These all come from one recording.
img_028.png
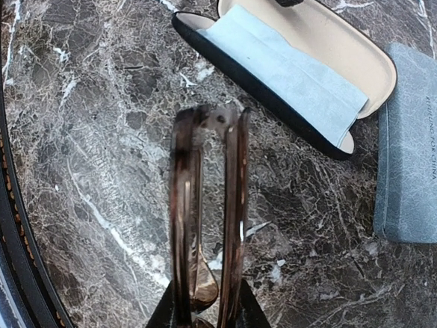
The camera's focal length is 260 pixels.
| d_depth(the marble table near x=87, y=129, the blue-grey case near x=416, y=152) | 1.7 inches. |
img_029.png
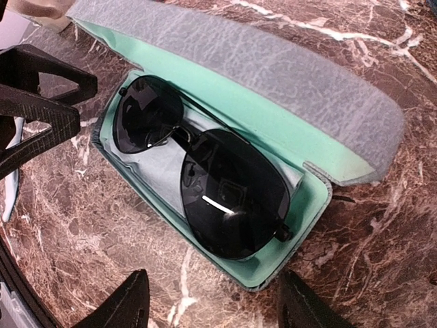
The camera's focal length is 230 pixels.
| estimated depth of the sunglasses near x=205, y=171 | 4.4 inches. |
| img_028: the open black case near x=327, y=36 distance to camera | 6.5 inches. |
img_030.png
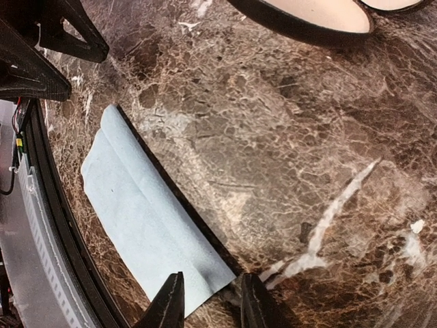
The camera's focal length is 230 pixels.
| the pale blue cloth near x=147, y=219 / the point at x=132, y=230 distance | 0.7 inches. |
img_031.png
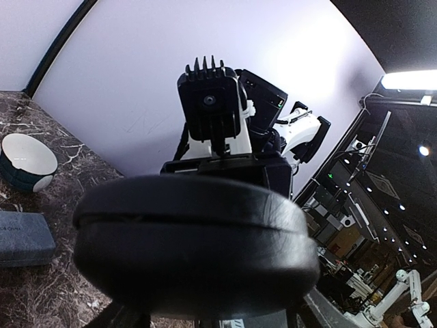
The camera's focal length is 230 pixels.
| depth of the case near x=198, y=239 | 1.9 inches. |
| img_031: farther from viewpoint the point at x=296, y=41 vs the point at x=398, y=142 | The point at x=398, y=142. |
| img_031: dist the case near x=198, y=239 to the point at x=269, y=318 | 23.0 inches. |
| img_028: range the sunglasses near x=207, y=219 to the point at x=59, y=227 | 4.8 inches. |
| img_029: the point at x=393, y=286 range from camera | 3.5 inches. |
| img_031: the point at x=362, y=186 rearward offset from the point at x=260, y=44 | 159.2 inches. |
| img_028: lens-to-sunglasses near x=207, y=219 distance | 7.0 inches. |
